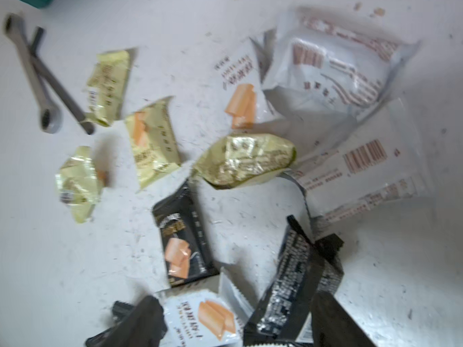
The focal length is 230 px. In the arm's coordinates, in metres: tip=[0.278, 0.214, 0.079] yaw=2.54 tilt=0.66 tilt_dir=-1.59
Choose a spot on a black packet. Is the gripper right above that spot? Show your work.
Black packet: at (295, 283)
Where the gripper would land: (275, 260)
Offset right in the picture: about 0.019 m
Offset up in the picture: about -0.003 m
Picture right, in the arm's axes = (cos(yaw), sin(yaw)) = (cos(2.54), sin(2.54)) = (-0.824, 0.566)
Picture up, in the arm's axes = (-sin(yaw), cos(yaw)) = (-0.566, -0.824)
Move = offset right * picture right + offset up * picture up = 0.019 * (-0.824, 0.566) + (-0.003) * (-0.566, -0.824) = (-0.014, 0.013) m
Target = tip + move = (0.278, 0.214) + (-0.014, 0.013) = (0.264, 0.227) m
Length of the move = sqrt((-0.014)^2 + 0.013^2) = 0.019 m
Lined up (within 0.02 m)? 0.019 < 0.02, so yes
